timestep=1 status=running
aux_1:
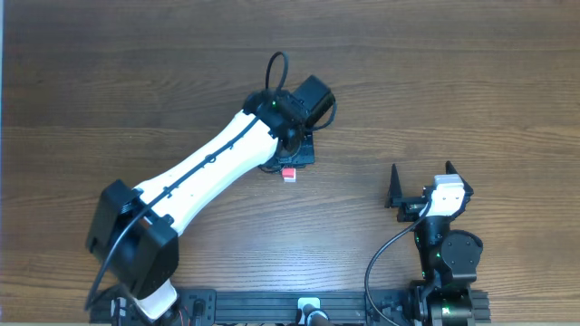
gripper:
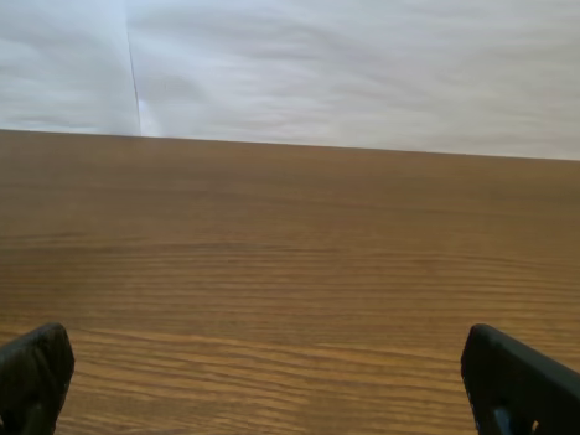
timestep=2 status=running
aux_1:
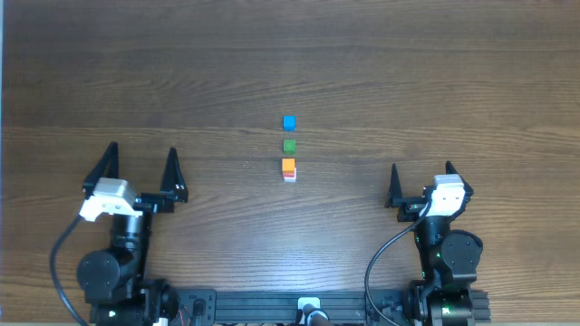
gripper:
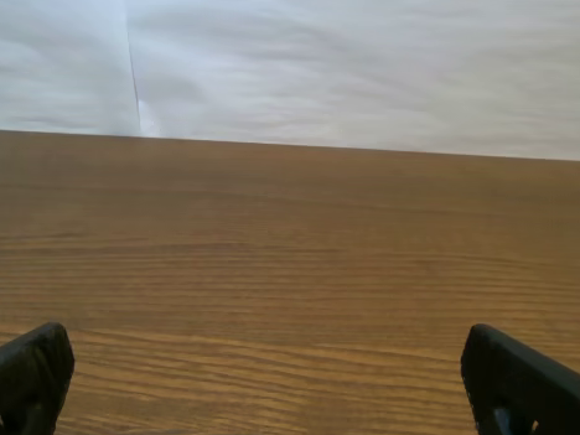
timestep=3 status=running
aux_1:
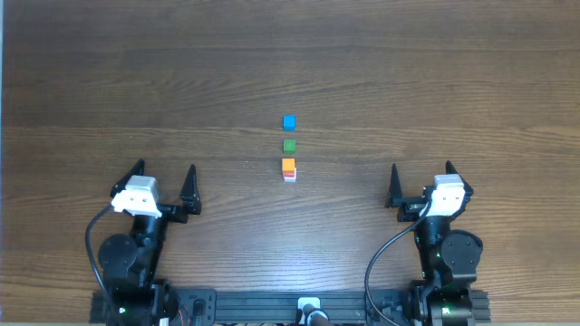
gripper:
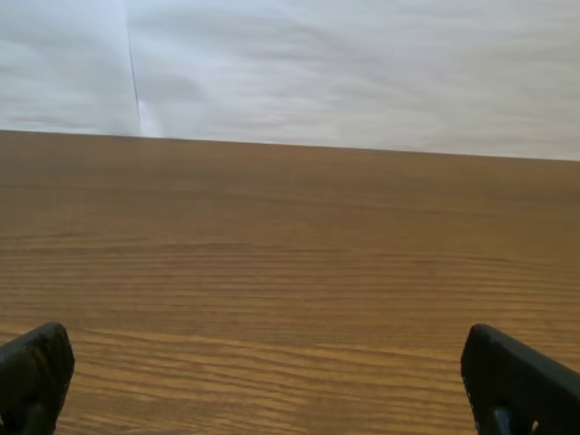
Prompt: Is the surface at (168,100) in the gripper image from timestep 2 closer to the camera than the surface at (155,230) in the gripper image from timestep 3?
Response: no

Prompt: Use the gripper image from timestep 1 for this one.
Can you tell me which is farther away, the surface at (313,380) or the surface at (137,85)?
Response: the surface at (137,85)

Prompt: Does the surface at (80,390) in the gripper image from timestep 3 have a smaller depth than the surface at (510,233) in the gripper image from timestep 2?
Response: yes

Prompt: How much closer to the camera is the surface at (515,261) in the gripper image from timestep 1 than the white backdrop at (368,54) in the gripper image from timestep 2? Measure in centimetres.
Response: 14.7 cm

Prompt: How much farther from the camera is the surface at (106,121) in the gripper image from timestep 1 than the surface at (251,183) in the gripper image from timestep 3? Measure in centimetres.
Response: 9.4 cm

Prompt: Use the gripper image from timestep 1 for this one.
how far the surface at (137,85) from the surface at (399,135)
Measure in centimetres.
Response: 40.1 cm

